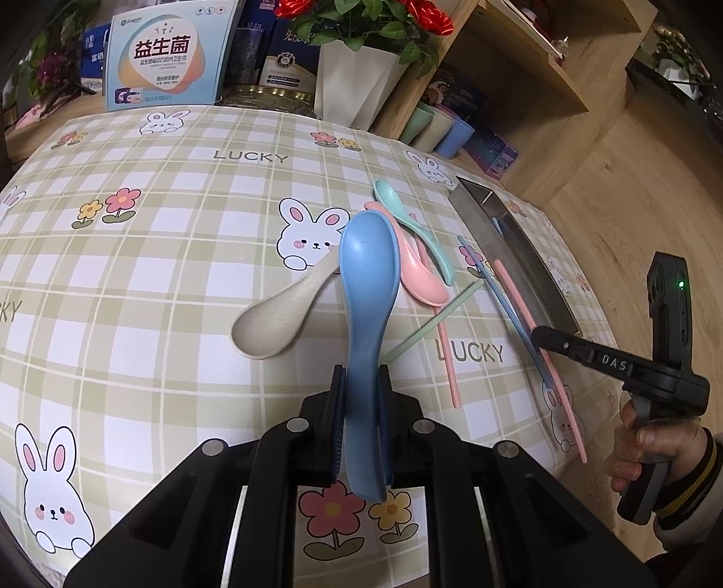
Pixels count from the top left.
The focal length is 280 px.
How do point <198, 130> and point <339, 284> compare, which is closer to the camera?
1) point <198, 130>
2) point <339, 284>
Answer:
2)
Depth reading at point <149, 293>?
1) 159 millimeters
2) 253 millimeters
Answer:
1)
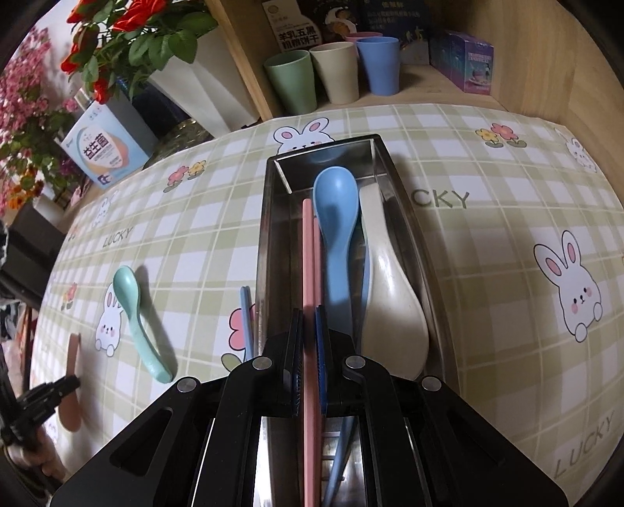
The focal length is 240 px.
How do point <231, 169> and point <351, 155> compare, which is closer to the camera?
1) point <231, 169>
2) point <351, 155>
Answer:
2)
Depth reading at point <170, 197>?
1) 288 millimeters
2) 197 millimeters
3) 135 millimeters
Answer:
1)
